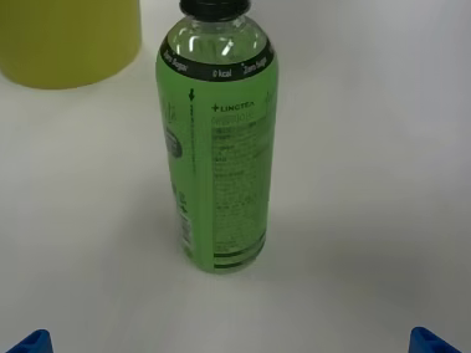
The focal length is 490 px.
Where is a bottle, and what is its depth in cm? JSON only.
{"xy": [216, 81], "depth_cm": 22.5}
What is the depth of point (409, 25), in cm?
56.4
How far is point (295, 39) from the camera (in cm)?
54.5
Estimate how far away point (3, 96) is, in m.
0.48
